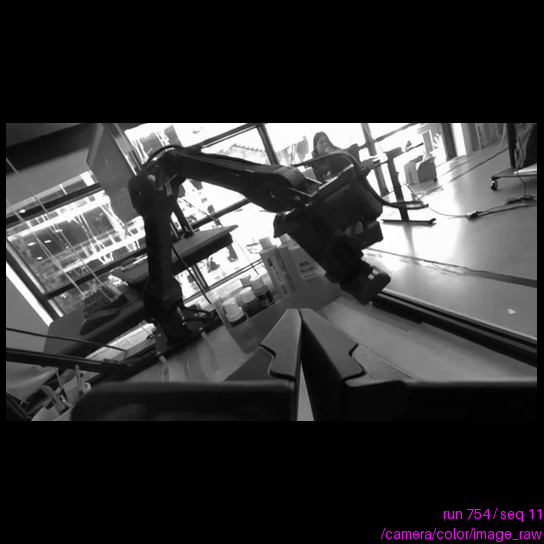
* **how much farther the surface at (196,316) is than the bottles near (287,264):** 0.3 feet
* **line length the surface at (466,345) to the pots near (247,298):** 1.2 feet
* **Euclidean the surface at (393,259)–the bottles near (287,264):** 7.2 feet
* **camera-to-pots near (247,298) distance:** 1.8 feet
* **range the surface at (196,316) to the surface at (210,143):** 10.5 feet
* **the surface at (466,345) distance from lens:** 1.2 feet
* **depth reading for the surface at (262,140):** 11.8 feet
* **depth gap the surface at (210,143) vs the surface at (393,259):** 2.9 feet
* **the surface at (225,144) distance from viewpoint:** 11.4 feet
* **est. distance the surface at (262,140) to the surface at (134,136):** 4.8 feet
